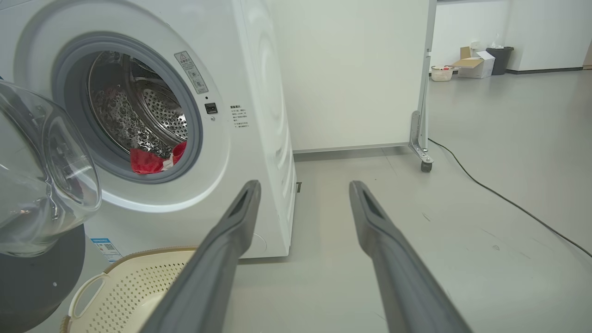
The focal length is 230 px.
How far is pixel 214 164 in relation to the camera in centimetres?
48.2

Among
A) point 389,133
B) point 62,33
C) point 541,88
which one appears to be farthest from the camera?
point 541,88

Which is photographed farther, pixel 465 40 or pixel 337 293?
pixel 465 40

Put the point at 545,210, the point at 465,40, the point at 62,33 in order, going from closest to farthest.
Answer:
1. the point at 62,33
2. the point at 545,210
3. the point at 465,40

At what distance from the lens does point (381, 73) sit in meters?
0.874

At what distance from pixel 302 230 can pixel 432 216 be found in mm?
411

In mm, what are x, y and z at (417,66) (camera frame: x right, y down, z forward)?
(464, -372, 852)

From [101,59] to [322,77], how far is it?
684 millimetres

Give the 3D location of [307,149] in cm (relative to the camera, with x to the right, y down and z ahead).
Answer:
(6.1, -7.5, 107.6)

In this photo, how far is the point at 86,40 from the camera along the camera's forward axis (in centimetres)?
36.8

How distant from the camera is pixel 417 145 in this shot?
1003 millimetres

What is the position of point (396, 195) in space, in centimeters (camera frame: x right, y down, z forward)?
(36.8, 11.0, 82.2)

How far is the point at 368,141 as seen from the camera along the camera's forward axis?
103.9cm

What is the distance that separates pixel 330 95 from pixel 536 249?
793 mm

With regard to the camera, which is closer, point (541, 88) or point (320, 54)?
point (320, 54)

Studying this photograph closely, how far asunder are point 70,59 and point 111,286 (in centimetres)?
47.0

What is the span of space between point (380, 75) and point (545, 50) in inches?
101.51

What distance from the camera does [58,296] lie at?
1.006 ft

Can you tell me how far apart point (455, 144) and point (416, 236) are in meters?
0.701

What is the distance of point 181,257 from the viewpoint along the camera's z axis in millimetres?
530

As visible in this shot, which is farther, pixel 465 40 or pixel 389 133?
pixel 465 40

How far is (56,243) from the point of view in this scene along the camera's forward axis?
1.091 feet

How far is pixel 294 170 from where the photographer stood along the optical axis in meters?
0.917
